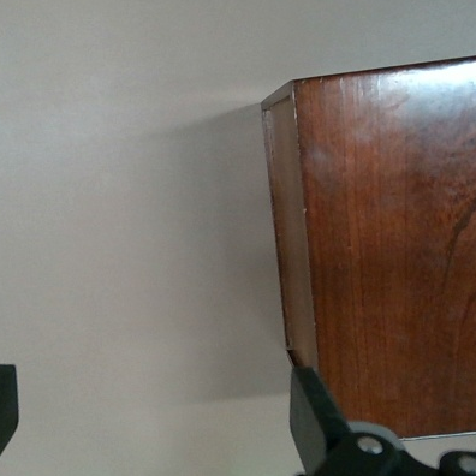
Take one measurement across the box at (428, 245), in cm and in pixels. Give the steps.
True span ≈ 33.7 cm
Opposite edges: (411, 65), (447, 431)
Apparent span = √((447 - 411)² + (431 - 65)²) = 368 px
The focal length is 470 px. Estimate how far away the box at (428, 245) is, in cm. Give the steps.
Distance from the camera = focal length × true span / apparent span = 470 × 33.7 / 368 = 43.0 cm
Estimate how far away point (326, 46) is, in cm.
59.0
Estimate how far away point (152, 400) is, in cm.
67.0
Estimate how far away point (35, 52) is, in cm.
60.7
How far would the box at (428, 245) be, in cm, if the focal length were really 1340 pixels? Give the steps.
Distance from the camera = focal length × true span / apparent span = 1340 × 33.7 / 368 = 122.7 cm
